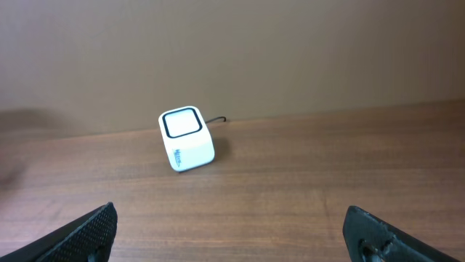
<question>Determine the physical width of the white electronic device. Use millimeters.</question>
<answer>That'd be about 88 mm.</answer>
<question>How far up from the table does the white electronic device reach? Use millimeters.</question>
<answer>It's 84 mm tall.</answer>
